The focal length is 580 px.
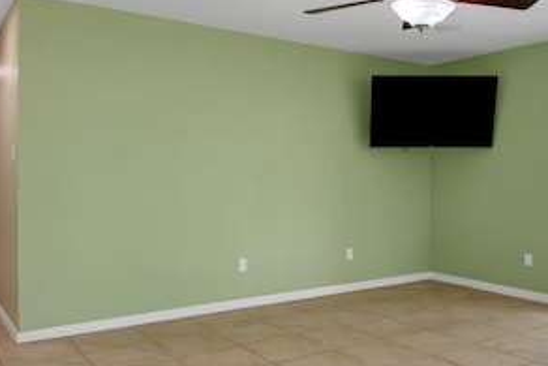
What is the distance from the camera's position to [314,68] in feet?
18.4

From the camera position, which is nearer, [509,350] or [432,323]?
[509,350]

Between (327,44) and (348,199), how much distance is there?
5.13 feet

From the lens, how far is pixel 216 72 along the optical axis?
5.03 meters

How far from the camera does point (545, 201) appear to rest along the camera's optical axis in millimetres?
5226

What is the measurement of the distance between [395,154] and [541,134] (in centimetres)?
153

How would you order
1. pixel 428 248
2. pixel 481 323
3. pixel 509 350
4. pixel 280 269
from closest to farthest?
1. pixel 509 350
2. pixel 481 323
3. pixel 280 269
4. pixel 428 248

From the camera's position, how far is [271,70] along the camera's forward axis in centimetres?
534

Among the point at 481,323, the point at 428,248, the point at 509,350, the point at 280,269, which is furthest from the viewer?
the point at 428,248

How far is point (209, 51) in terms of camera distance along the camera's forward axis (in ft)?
16.4

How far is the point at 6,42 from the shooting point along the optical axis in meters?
4.79

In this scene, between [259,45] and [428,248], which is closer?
[259,45]

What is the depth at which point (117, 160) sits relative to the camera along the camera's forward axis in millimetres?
4587

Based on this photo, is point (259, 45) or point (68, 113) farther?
point (259, 45)

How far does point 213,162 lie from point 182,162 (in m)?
0.27

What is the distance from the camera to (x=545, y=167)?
5231 millimetres

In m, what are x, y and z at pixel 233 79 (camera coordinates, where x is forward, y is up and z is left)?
(5.12, 0.90, 0.33)

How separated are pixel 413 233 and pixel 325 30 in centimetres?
256

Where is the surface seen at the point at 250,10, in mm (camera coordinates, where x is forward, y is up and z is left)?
(4489, 1327, 164)

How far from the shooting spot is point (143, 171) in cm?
470

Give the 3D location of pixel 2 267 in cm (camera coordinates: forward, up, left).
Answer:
(492, -69, 218)

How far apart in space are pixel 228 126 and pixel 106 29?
4.09 ft

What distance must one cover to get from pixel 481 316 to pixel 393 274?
4.92 ft
